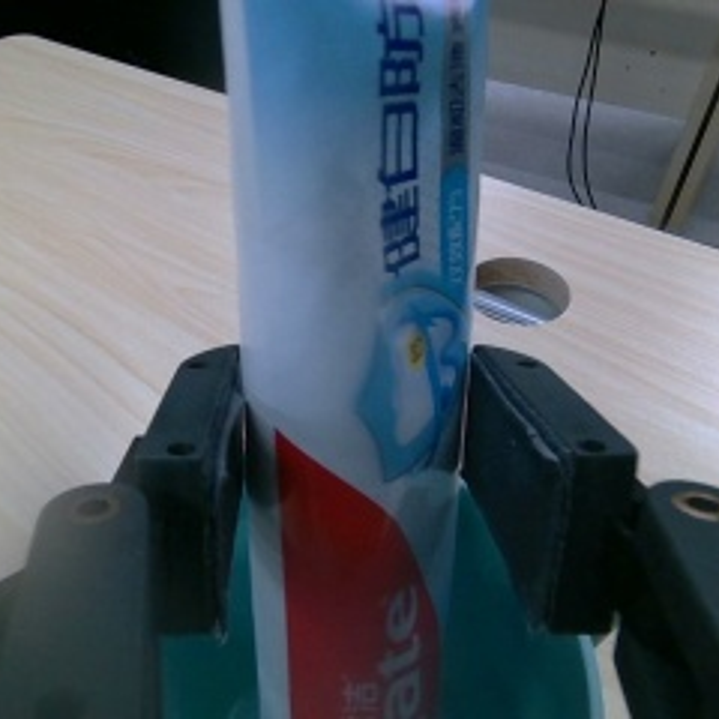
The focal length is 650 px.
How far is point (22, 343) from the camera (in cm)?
31.2
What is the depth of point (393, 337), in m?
0.081
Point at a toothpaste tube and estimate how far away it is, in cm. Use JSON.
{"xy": [355, 70], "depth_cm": 7.1}
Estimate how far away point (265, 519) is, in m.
0.092
